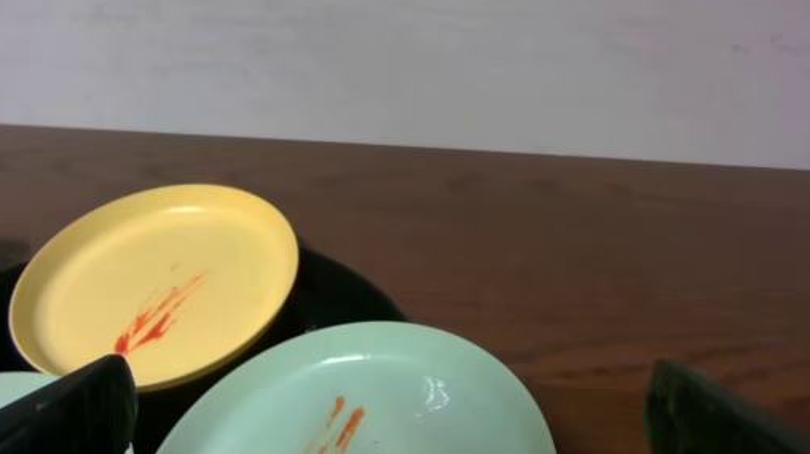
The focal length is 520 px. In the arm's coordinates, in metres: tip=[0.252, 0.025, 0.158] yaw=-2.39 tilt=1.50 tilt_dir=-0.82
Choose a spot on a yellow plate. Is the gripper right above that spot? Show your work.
Yellow plate: pixel (158, 281)
Going straight down, the gripper lands: below the image
Gap right in the image ≈ -0.172 m
Gap up in the image ≈ 0.242 m
Image right, in the arm's axes = (cos(yaw), sin(yaw)) = (cos(-2.39), sin(-2.39)) = (-0.731, -0.683)
Image up, in the arm's axes = (-sin(yaw), cos(yaw)) = (0.683, -0.731)
Move = gap right × image right + gap up × image up = -0.172 × (-0.731, -0.683) + 0.242 × (0.683, -0.731) = (0.291, -0.059) m
Target = tip + move = (0.252, 0.025) + (0.291, -0.059) = (0.543, -0.034) m
Distance to move = √(0.291² + (-0.059)²) = 0.297 m
Lined up (within 0.02 m)? 0.297 ≥ 0.02, so no
